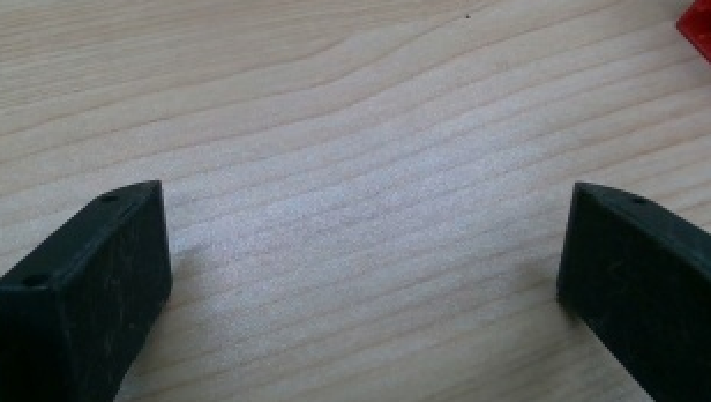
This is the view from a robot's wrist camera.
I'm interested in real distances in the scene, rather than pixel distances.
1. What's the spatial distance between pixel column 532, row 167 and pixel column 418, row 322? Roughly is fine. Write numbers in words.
five centimetres
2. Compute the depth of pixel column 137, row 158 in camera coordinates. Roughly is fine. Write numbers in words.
eleven centimetres
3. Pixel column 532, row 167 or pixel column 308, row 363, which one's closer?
pixel column 308, row 363
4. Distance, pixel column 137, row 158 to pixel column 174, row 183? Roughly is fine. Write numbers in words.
one centimetre
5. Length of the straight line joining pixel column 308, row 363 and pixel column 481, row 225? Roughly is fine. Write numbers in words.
five centimetres
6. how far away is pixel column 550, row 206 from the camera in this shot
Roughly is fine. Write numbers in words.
eleven centimetres
